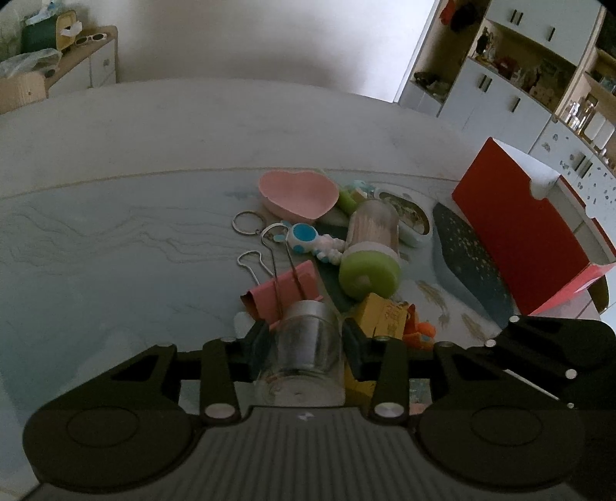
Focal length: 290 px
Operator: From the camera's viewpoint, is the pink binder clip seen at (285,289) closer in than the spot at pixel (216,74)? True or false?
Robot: true
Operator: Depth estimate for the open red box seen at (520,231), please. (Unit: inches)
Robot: 10.3 inches
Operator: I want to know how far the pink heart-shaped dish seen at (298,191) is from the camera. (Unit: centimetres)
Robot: 25.2 centimetres
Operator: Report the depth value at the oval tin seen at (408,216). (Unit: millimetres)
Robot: 264 millimetres
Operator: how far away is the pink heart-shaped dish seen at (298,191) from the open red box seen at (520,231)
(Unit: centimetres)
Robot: 25.3 centimetres
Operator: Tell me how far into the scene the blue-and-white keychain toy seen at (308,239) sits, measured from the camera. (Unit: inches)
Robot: 8.8 inches
